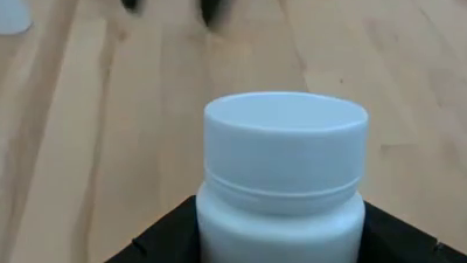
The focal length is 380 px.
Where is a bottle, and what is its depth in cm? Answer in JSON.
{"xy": [279, 198], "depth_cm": 7.2}
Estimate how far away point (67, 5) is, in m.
0.410
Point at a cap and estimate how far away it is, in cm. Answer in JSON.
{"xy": [284, 137], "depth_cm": 6.8}
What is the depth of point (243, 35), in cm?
40.5
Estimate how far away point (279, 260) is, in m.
0.073
